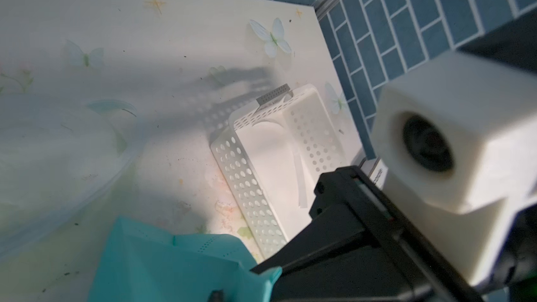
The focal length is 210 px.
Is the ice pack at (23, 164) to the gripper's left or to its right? left
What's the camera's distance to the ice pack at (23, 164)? ~0.223 m
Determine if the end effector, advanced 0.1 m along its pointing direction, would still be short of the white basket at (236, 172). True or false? true
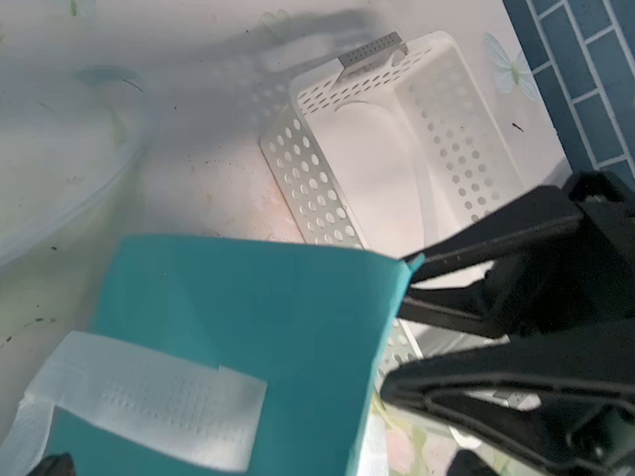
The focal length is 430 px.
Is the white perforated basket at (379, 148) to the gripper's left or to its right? right
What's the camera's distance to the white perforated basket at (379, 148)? ~0.465 m
